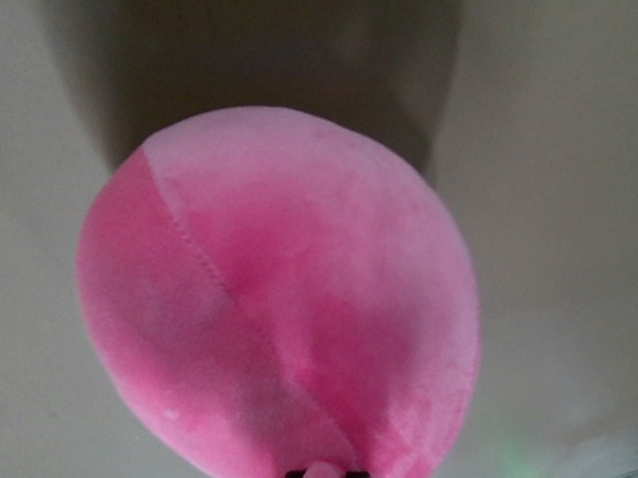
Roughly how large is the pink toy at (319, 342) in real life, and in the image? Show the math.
Actual size ≈ 14.8 cm
Opposite edges: (144, 144), (432, 471)
Size in the image = √((432 − 144)² + (471 − 144)²) = 436 px
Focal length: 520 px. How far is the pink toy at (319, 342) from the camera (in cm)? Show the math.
Depth = focal length × actual size / size in the image = 520 × 14.8 / 436 = 17.7 cm
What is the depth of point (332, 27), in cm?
20.5
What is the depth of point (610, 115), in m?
0.28
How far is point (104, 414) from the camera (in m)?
0.36
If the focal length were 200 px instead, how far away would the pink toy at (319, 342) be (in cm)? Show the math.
Depth = focal length × actual size / size in the image = 200 × 14.8 / 436 = 6.8 cm
